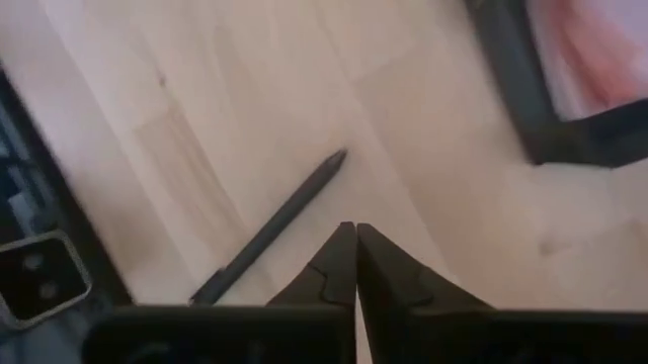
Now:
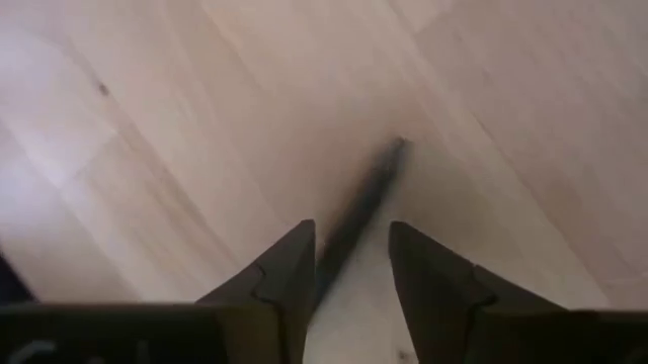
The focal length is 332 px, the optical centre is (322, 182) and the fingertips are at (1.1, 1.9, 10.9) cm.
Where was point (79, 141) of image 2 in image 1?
[139, 110]
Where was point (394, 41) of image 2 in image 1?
[341, 85]
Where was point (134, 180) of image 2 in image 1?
[173, 143]
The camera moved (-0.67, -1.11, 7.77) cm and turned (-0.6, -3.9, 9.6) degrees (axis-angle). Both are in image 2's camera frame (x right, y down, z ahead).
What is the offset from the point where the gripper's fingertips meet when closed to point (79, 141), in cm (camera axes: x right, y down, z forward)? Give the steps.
Same point in image 1: (139, 110)
Lens distortion: small
Corrected for the turn = (139, 110) rotated by (0.6, 3.9, -9.6) degrees = (158, 138)
Shift in x = 158 - 79 = 79 px
Pixels from centre = 158 - 322 = -164 px
Depth = (focal length · move right - pixels from centre · move ahead) / shift = (332 · (-0.67) - (-164) · 7.77) / 79 = (-222.44 - (-1274.28)) / 79 = 1051.84 / 79 = 13.3 cm
Right of the camera ≈ -9.9 cm
Down from the camera ≈ -1.7 cm
Offset = (right, down, depth) - fingertips = (-9.9, -1.7, 13.3) - (1.1, 1.9, 10.9) = (-11.0, -3.6, 2.4) cm
Would closing now pinch that exact spot? no
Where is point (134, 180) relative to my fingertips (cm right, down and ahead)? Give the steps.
Same point in image 1: (173, 143)
Lens distortion: small
Corrected for the turn = (173, 143) rotated by (0.6, 3.9, -9.6) degrees = (195, 163)
Shift in x = 195 - 134 = 61 px
Pixels from centre = 195 - 322 = -127 px
Depth = (focal length · move right - pixels from centre · move ahead) / shift = (332 · (-0.67) - (-127) · 7.77) / 61 = (-222.44 - (-986.79)) / 61 = 764.35 / 61 = 12.5 cm
Right of the camera = (x - centre x) · depth / focal length = (134 - 322) · 12.5 / 332 = -7.1 cm
Down from the camera = (y - centre y) · depth / focal length = (180 - 182) · 12.5 / 332 = -0.1 cm
Offset = (right, down, depth) - fingertips = (-7.1, -0.1, 12.5) - (1.1, 1.9, 10.9) = (-8.2, -2.0, 1.6) cm
Would closing now pinch that exact spot? no
